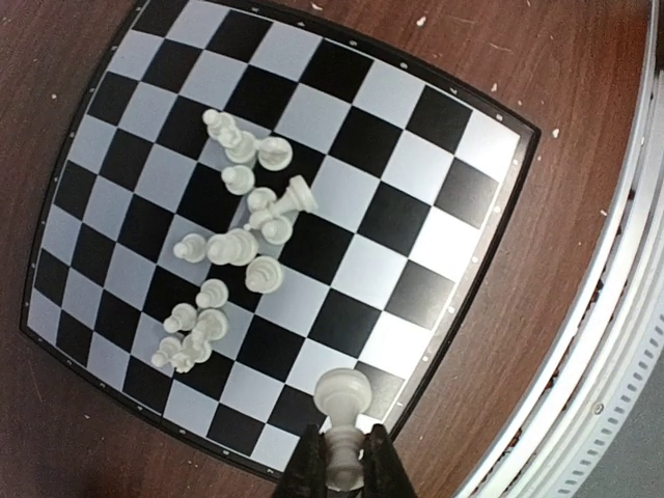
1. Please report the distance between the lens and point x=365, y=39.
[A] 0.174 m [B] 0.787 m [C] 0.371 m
A
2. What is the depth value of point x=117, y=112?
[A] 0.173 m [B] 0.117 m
A
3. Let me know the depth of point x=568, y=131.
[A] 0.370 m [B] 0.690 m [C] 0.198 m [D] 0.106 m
C
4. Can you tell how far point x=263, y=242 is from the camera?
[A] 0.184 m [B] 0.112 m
A
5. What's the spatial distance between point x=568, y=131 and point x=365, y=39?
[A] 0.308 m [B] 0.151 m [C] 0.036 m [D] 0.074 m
B
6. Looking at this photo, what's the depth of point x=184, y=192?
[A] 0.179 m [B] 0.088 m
A
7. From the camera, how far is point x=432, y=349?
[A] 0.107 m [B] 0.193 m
B
